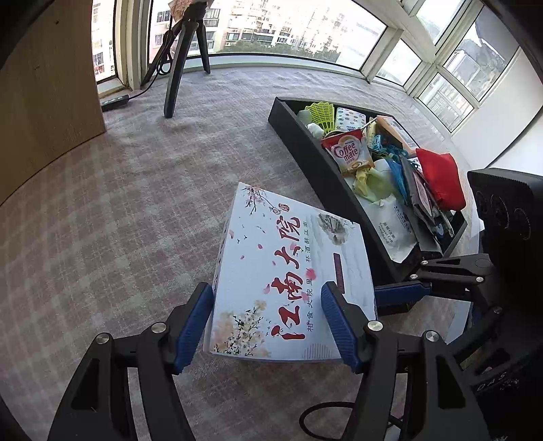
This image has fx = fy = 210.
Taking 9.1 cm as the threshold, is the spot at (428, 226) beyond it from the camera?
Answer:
Yes
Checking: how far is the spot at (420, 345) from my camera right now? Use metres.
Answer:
0.058 m
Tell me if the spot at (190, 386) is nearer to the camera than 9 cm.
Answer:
No
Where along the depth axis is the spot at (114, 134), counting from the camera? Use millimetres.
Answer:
211 mm
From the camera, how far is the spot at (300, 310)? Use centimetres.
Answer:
11.2 cm
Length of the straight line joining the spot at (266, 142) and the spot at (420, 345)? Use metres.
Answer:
0.280 m
